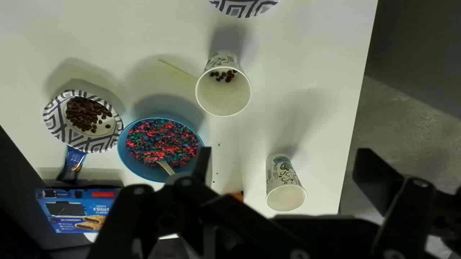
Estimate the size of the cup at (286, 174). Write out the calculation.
True size ≈ 12.4 cm
Endpoints: (286, 155), (286, 210)
Apparent size = 210 - 155 = 55 px
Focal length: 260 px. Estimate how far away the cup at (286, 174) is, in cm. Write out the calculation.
Depth = focal length * true size / apparent size = 260 * 12.4 / 55 = 58.6 cm
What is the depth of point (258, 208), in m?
0.75
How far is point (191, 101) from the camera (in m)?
0.54
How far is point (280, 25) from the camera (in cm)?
45.4
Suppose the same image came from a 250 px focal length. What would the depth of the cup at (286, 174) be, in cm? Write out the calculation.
Depth = focal length * true size / apparent size = 250 * 12.4 / 55 = 56.4 cm
